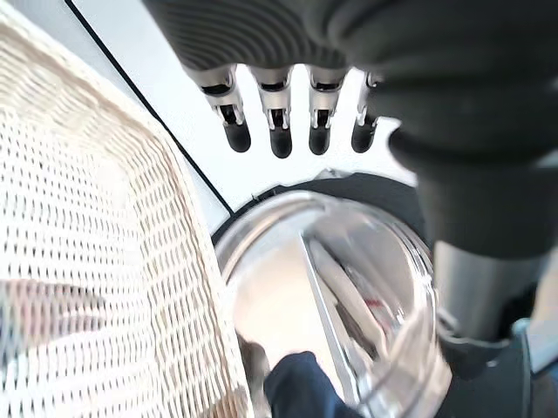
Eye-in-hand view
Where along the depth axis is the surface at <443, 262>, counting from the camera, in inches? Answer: 2.7
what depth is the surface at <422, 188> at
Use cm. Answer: 6.2
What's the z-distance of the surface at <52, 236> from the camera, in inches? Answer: 7.9
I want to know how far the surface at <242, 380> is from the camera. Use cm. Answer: 23.1
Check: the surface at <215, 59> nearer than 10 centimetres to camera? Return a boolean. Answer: True
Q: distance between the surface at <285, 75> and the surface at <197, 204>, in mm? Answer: 226
